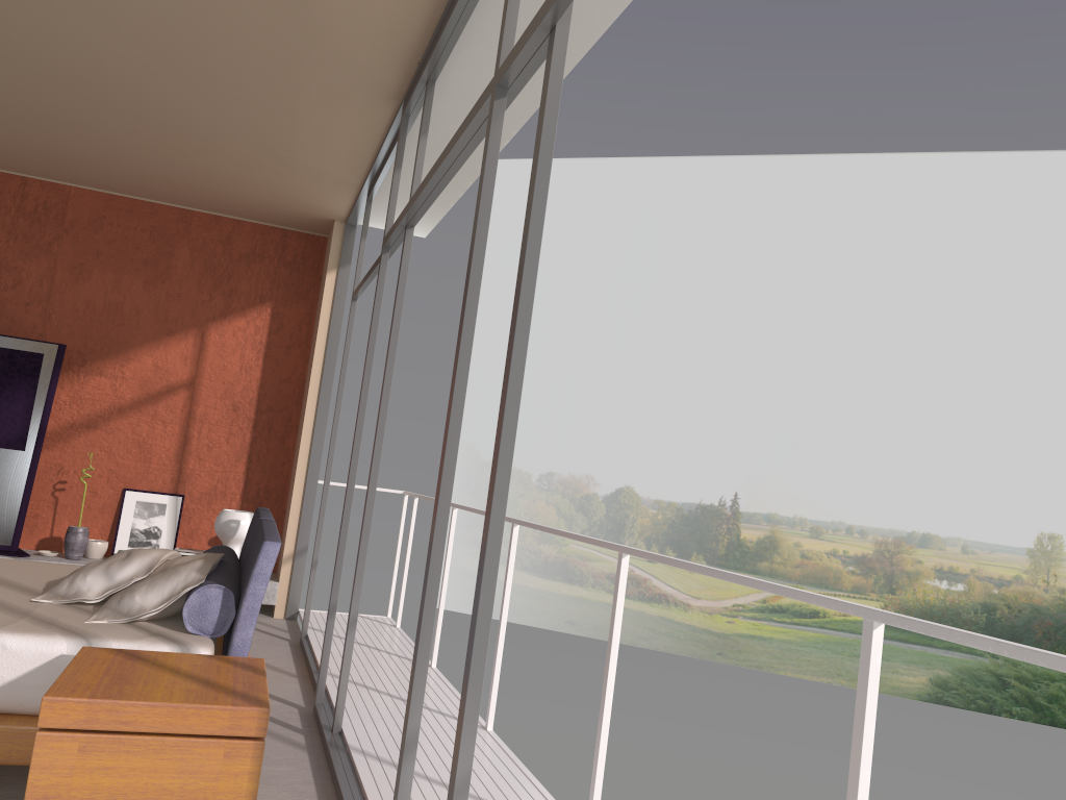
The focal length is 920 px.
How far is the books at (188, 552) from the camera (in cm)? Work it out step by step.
Endpoints: (176, 550), (204, 551)
True size ≈ 21.8 cm
Size in pixels = √((204 - 176)² + (551 - 550)²) = 28 px
Depth = focal length × true size / size in pixels = 920 × 21.8 / 28 = 716.3 cm
